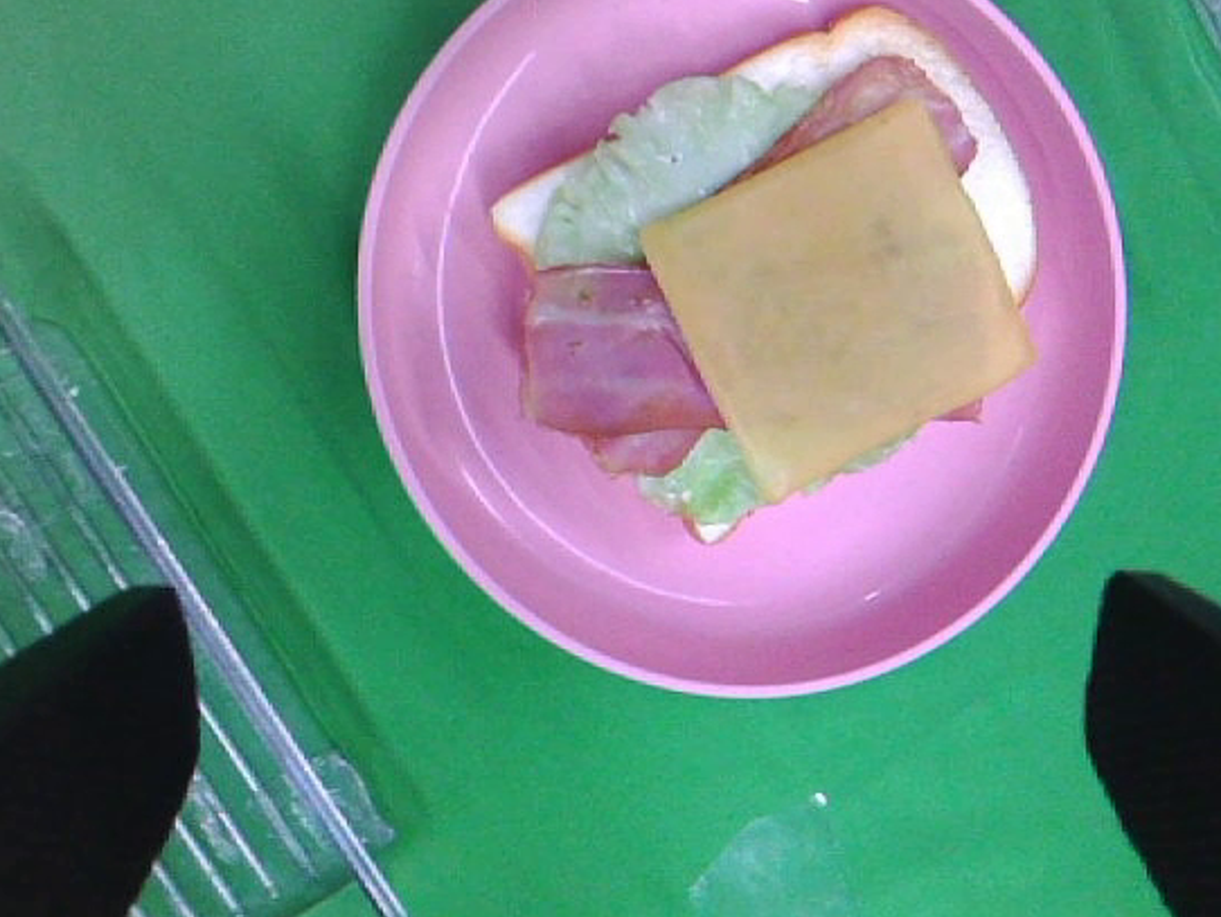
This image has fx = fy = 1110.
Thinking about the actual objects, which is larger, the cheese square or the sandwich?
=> The sandwich.
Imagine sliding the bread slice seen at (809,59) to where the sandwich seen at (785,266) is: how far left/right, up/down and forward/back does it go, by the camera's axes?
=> 0.8 centimeters to the left; 5.7 centimeters down; 0.9 centimeters back.
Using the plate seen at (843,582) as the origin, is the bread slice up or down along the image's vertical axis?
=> Up.
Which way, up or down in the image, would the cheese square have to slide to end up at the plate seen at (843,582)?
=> Down.
